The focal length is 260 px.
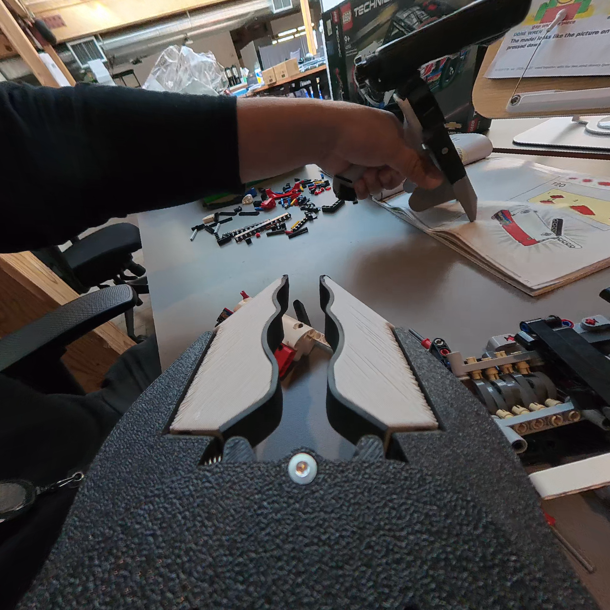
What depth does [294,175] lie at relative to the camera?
1.998 feet

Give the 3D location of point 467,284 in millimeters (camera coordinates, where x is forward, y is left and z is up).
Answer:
(235, -149, 19)

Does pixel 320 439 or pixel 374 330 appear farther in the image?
pixel 320 439

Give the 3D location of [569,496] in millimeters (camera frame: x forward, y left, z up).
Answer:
(124, -128, -93)

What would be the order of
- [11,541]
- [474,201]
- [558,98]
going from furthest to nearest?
[558,98] > [474,201] > [11,541]

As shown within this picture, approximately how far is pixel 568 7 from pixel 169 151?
50.1cm

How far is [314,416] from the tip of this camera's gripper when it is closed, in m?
0.099

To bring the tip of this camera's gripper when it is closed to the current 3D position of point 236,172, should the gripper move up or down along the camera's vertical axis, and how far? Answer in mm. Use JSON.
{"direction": "up", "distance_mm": 128}

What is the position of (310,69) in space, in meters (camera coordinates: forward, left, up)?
(2.695, -0.055, 2.484)

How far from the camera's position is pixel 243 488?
0.159 ft

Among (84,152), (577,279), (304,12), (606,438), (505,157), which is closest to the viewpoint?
(606,438)

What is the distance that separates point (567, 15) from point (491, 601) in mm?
562

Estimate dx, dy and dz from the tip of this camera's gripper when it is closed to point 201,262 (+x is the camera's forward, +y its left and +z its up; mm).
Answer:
(246, 160, 52)

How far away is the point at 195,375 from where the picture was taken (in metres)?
0.077

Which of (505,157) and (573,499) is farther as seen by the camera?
(505,157)

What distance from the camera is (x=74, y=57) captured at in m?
4.861

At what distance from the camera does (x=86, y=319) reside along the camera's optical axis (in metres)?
0.361

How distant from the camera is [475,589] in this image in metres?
0.038

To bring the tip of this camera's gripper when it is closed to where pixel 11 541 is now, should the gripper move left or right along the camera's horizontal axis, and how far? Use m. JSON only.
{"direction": "left", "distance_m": 0.188}

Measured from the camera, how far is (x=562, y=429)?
0.123 meters

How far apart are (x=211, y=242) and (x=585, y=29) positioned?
557 millimetres

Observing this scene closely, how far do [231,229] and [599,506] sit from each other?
0.498 meters

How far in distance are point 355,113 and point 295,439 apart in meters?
0.293

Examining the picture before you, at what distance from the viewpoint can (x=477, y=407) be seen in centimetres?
6.8

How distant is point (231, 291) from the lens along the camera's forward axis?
322 mm

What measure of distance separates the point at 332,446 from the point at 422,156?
0.934 ft

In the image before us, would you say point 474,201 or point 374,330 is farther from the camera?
point 474,201
